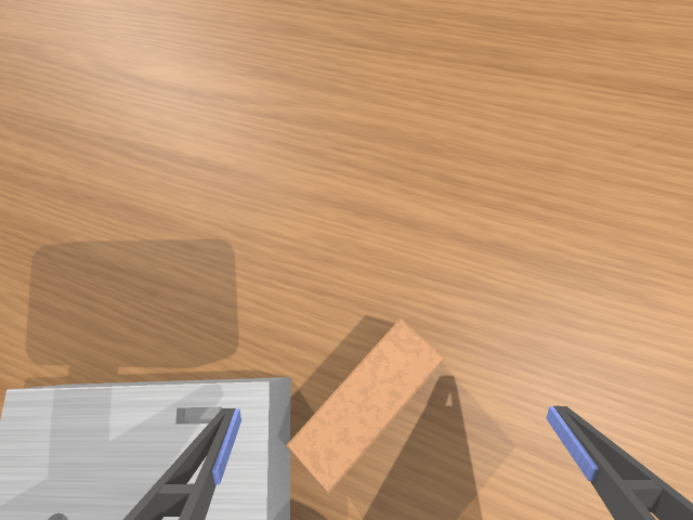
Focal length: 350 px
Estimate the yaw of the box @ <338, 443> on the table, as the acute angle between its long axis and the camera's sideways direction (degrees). 47 degrees
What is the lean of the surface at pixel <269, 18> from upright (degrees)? 90 degrees
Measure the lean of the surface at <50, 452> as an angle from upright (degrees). 90 degrees
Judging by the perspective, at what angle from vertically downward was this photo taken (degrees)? 17 degrees
